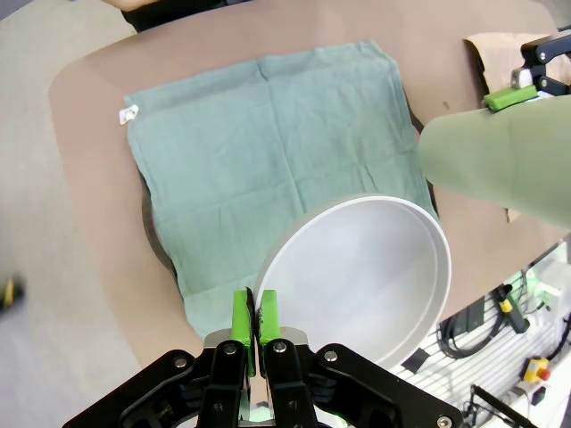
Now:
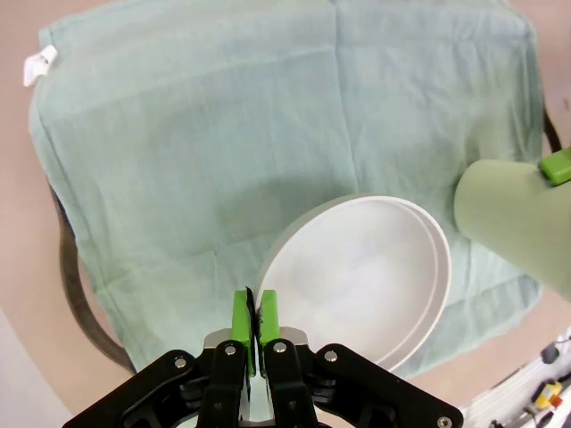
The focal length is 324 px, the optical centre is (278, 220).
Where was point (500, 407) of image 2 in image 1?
[483, 382]
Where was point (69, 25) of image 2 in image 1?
[141, 95]
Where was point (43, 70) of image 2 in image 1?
[132, 117]
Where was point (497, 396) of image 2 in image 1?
[476, 368]
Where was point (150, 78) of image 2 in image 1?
[186, 122]
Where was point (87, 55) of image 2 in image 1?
[154, 111]
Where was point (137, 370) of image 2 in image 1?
[176, 271]
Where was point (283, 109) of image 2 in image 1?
[248, 133]
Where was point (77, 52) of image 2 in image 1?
[148, 109]
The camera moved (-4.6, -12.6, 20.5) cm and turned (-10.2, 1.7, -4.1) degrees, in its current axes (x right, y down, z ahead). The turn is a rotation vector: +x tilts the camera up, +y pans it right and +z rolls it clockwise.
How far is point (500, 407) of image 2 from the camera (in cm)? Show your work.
In image 1: (483, 382)
Lens distortion: too large to triangulate
Estimated depth ~ 61.8 cm
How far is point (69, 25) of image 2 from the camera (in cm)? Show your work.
In image 1: (141, 95)
Lens distortion: too large to triangulate
Estimated depth ~ 16.0 cm
